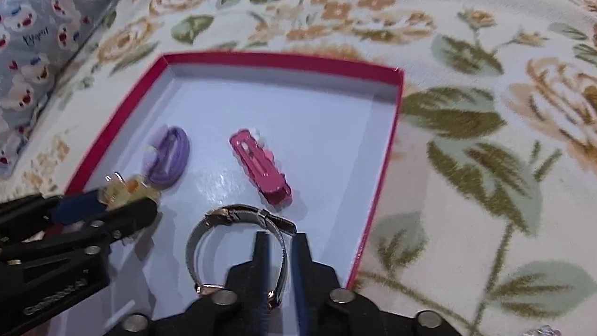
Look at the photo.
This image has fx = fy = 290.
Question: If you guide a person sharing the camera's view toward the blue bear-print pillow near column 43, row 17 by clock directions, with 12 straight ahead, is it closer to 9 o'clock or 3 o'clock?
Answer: 9 o'clock

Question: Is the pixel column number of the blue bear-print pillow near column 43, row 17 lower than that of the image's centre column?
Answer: Yes

